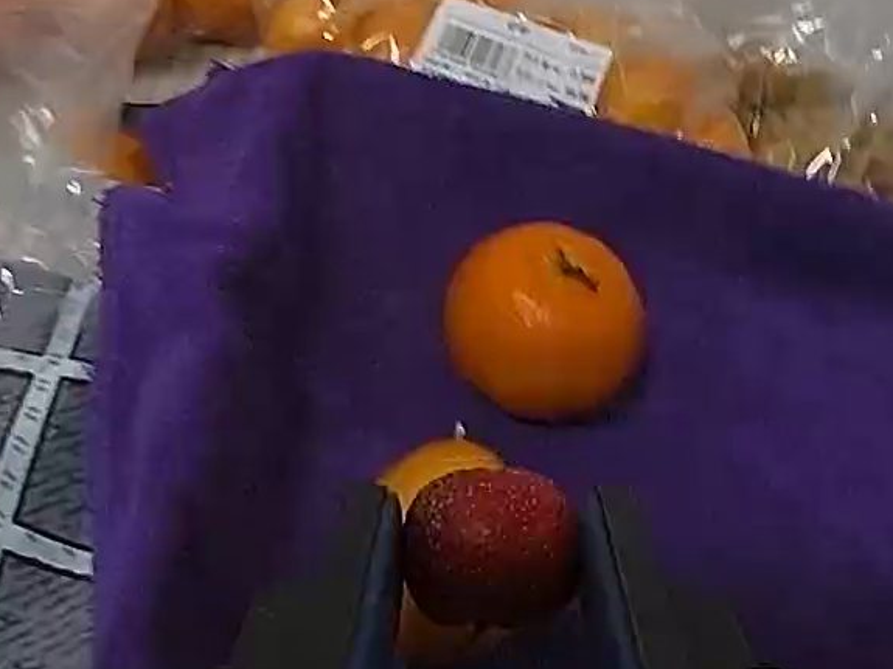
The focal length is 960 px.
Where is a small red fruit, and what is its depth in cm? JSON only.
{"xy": [489, 542], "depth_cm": 10.9}
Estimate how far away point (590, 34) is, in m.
0.31
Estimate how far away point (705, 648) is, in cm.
8.5
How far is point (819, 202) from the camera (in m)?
0.27
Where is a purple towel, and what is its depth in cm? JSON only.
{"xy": [853, 430], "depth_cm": 23.8}
